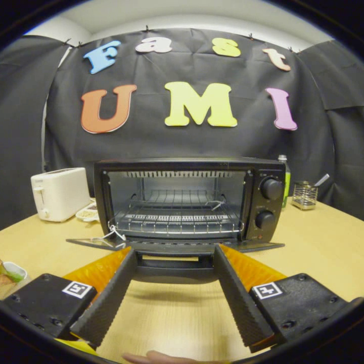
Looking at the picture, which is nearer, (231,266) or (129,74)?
(231,266)

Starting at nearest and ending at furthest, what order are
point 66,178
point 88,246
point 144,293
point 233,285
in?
point 233,285 < point 144,293 < point 88,246 < point 66,178

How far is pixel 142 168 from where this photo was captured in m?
0.247

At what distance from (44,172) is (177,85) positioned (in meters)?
0.884

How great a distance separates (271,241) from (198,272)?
0.251m

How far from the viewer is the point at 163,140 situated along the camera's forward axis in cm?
70.0

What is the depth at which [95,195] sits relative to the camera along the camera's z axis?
0.261 metres

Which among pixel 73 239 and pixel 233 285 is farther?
pixel 73 239

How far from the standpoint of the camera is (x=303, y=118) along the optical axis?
699 mm

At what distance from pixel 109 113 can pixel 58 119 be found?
315 millimetres

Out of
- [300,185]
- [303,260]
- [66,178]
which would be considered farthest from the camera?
[300,185]

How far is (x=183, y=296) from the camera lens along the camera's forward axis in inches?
6.49

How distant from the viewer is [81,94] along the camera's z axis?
658mm

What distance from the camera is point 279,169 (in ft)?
0.781

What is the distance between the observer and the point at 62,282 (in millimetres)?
57

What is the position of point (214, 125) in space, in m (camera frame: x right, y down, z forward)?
(0.148, -0.295, 0.699)

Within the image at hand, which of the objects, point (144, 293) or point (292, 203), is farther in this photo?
point (292, 203)

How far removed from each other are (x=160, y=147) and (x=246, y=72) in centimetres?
72.2

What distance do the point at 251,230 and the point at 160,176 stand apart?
0.605 feet

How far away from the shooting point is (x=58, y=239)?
0.302m

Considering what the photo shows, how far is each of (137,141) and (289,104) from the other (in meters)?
0.853

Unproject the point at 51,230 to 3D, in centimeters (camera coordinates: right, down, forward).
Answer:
(-37.3, 15.5, 34.3)

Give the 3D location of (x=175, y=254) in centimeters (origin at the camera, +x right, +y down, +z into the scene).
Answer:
(-0.5, 7.6, 13.8)
